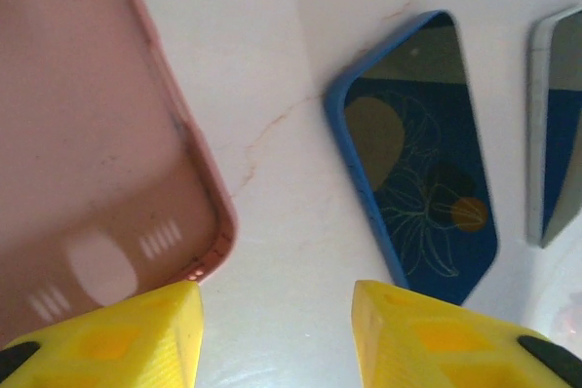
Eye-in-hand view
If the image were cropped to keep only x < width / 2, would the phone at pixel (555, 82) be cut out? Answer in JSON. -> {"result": "yes"}
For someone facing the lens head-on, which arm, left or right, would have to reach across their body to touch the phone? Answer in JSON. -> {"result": "right"}
